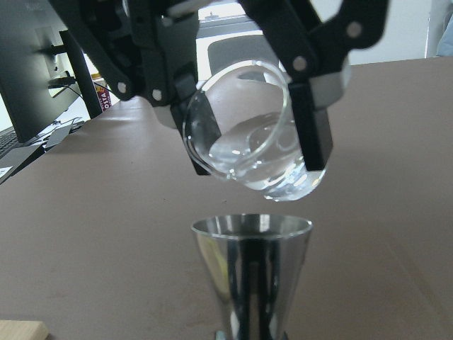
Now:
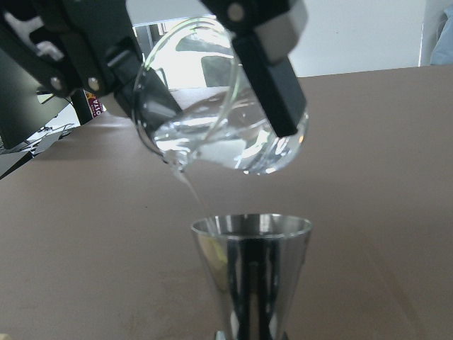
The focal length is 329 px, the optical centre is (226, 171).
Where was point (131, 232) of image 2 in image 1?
[151, 224]
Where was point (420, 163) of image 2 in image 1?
[435, 154]
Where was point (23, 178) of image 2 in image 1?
[38, 172]
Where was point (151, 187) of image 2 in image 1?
[167, 179]
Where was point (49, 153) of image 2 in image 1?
[62, 147]
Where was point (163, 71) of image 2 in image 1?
moved
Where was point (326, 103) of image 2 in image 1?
hidden
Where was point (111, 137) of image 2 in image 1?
[123, 131]
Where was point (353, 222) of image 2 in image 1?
[371, 213]
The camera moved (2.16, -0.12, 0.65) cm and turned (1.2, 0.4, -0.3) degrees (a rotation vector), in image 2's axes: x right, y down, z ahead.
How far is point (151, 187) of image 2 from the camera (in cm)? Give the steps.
Match in image 1: (167, 179)
Lens distortion: small
Without the rotation = (167, 179) rotated by (-1.2, -0.4, 0.3) degrees = (165, 186)
Disparity in x = 165 - 151 = 14 px
Pixels from centre = 165 - 226 = -61 px
Depth = (focal length * move right - pixels from centre * move ahead) / disparity = (329 * 2.16 - (-61) * 0.65) / 14 = (710.64 - (-39.65)) / 14 = 750.29 / 14 = 53.6 cm
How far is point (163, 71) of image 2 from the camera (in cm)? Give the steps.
Match in image 1: it moved, so can't triangulate
Estimated depth ≈ 13.5 cm
